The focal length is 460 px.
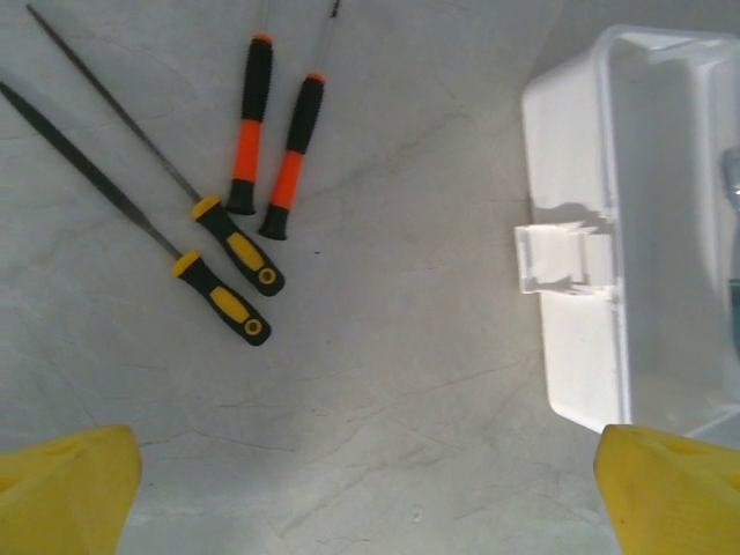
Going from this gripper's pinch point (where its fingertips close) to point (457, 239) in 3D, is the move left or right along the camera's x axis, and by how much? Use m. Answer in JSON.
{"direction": "right", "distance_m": 0.062}

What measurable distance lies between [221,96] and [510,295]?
0.23 m

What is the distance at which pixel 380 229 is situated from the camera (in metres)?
0.28

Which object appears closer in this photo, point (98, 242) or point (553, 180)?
point (98, 242)

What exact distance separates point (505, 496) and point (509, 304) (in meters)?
0.14

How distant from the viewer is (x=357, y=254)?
27.7cm

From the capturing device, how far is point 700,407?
32.4 cm

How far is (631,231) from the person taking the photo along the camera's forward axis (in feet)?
1.22

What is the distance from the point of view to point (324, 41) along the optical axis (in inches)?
10.27

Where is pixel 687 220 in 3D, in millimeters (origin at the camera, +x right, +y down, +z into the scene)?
(259, -47, 359)

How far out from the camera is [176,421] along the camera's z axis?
0.24 meters

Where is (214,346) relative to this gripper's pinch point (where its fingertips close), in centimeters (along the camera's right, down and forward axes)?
(-8.1, 0.1, 15.3)

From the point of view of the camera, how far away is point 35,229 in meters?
0.21

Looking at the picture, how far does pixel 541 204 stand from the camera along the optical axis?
31.6cm

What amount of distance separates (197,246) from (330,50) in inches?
5.39

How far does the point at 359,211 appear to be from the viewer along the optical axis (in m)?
0.28

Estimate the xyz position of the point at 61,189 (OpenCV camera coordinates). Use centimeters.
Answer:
(-14.3, -4.3, 21.3)

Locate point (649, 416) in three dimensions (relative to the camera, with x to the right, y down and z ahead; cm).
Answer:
(20.5, 9.9, 32.3)

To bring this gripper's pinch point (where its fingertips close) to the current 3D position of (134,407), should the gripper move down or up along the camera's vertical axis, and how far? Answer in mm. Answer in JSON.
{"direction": "down", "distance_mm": 31}

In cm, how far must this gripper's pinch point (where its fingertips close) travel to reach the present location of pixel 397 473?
22.4

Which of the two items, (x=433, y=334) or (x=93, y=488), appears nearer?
(x=93, y=488)

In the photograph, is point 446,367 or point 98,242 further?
point 446,367

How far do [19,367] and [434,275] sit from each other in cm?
23.0

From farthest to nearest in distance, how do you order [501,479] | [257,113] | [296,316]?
[501,479] → [296,316] → [257,113]

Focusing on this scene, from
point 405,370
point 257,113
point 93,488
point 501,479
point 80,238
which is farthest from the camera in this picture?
point 501,479

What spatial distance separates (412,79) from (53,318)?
9.49 inches

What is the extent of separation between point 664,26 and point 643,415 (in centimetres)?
32.2
